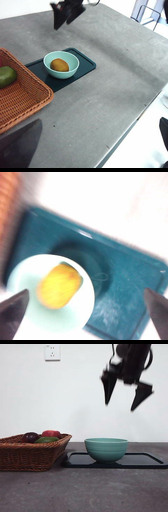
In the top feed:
When you look at this photo, can you tell me which of the two, the bowl @ x=61, y=74 or the green fruit @ x=1, y=77, is positioned farther away from the camera that took it?

the bowl

The bowl @ x=61, y=74 width in centimeters? Round it. Don't use digits.

twelve centimetres

Please estimate how far the desk @ x=119, y=80 lies from the green fruit @ x=1, y=77. Answer in centimeters. Round it. Don't use digits.

forty centimetres

